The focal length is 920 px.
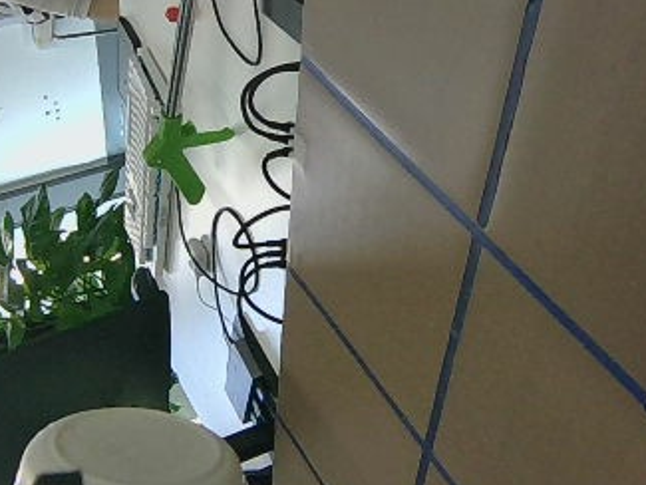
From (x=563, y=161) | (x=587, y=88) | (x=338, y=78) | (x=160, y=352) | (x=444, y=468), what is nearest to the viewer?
(x=587, y=88)

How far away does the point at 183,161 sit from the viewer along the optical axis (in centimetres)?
112.2

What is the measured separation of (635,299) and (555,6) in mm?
162

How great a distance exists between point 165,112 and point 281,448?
0.413 metres

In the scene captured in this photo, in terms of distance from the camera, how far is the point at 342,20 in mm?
678

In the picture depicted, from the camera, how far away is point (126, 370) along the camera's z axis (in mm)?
1156

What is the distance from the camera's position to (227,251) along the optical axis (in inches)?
51.13

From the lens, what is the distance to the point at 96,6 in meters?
1.706

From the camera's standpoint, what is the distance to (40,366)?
106.3cm

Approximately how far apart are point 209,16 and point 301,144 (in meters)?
0.354

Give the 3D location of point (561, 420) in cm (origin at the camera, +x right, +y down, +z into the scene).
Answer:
(15.0, 11.1, 60.2)

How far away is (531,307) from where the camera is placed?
23.23 inches

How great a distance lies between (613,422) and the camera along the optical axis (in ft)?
1.832

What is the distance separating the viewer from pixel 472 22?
549 mm

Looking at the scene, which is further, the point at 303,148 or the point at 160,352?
the point at 160,352

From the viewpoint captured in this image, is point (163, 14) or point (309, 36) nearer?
point (309, 36)

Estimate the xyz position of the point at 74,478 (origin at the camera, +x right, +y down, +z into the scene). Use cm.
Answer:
(-3.9, 3.6, 14.6)

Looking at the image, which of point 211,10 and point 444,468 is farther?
point 211,10

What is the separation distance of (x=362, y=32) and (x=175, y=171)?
518 millimetres

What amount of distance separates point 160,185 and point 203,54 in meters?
0.344

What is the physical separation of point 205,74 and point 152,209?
1.261 ft

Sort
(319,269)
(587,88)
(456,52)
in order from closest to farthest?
(587,88) → (456,52) → (319,269)

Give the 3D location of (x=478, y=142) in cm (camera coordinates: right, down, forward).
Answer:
(9.7, -6.3, 58.2)
